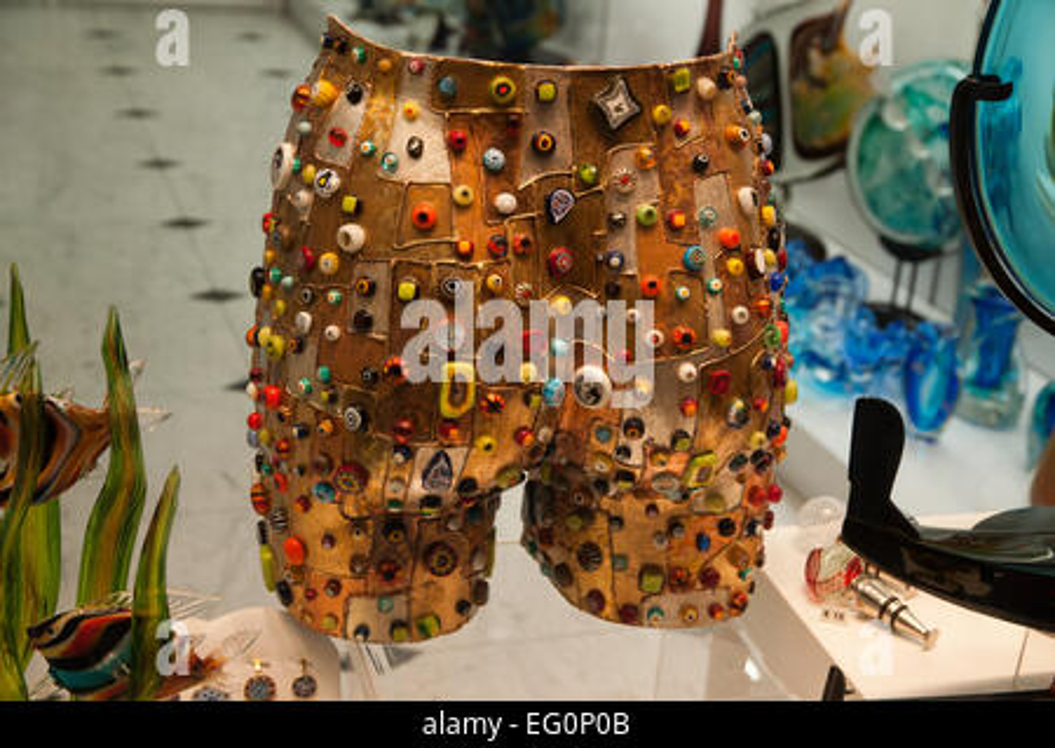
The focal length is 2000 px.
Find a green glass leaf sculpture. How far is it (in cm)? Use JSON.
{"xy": [116, 486], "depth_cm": 125.2}
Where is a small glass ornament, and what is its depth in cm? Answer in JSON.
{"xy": [990, 362], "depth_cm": 215.2}
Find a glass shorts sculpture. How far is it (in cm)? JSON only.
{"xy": [514, 240], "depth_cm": 124.4}
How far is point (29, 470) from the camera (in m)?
1.205
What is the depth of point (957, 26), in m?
2.136
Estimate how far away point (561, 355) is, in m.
1.258
